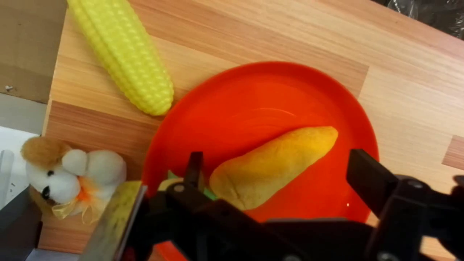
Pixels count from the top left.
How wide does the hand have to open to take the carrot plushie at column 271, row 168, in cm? Something like 3.5 centimeters.
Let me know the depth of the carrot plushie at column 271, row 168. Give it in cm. It's 19.1 centimeters away.
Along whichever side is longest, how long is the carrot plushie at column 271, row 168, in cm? Best guess, 10.5 centimeters.
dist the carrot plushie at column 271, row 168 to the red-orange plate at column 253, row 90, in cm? I'd say 6.0 centimeters.
